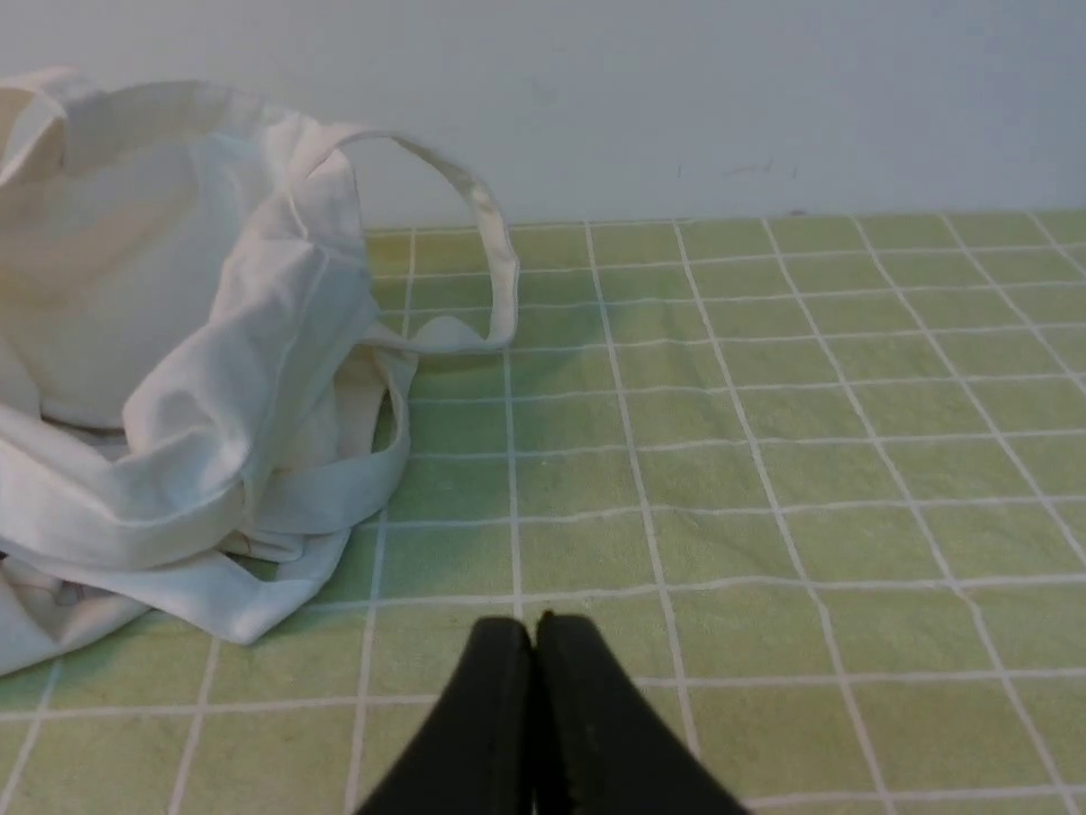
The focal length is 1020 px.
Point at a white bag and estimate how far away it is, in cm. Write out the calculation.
Location: (112, 377)
Edge pixels: (135, 87), (135, 615)
Apparent span = 615 - 87 = 528 px
Physical span ≈ 18.9 cm
Depth = focal length × physical span / apparent span = 1020 × 18.9 / 528 = 36.5 cm
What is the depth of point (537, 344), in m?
0.484
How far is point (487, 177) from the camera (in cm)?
58.1
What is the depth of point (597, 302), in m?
0.517
